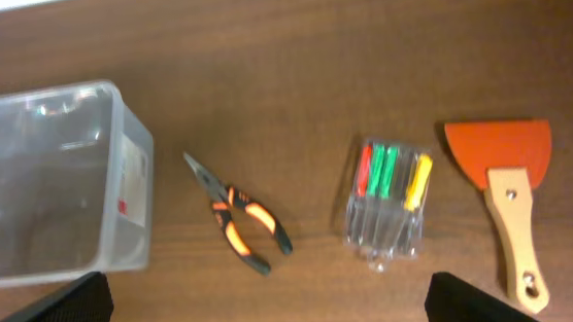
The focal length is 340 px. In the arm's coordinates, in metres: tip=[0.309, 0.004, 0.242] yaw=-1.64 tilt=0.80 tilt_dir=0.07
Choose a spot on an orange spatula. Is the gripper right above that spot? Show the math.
Orange spatula: at (500, 148)
Where the gripper would land: (302, 291)
Gap right in the image: about 0.203 m
Gap up in the image: about 0.134 m
Image right, in the arm's axes = (cos(yaw), sin(yaw)) = (cos(-1.64), sin(-1.64)) = (-0.069, -0.998)
Image up, in the arm's axes = (-sin(yaw), cos(yaw)) = (0.998, -0.069)
Move = gap right * image right + gap up * image up = 0.203 * (-0.069, -0.998) + 0.134 * (0.998, -0.069) = (0.120, -0.212) m
Target = tip + move = (0.309, 0.004) + (0.120, -0.212) = (0.429, -0.208) m
Distance to move = sqrt(0.120^2 + (-0.212)^2) = 0.244 m
Lined up (within 0.02 m)? 0.244 >= 0.02, so no
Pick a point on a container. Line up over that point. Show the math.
Container: at (46, 148)
Where the gripper would land: (302, 291)
Gap right in the image: about -0.327 m
Gap up in the image: about 0.174 m
Image right, in the arm's axes = (cos(yaw), sin(yaw)) = (cos(-1.64), sin(-1.64)) = (-0.069, -0.998)
Image up, in the arm's axes = (-sin(yaw), cos(yaw)) = (0.998, -0.069)
Move = gap right * image right + gap up * image up = -0.327 * (-0.069, -0.998) + 0.174 * (0.998, -0.069) = (0.196, 0.314) m
Target = tip + move = (0.309, 0.004) + (0.196, 0.314) = (0.505, 0.318) m
Distance to move = sqrt(0.196^2 + 0.314^2) = 0.370 m
Lined up to begin with (within 0.02 m)? 0.370 >= 0.02, so no
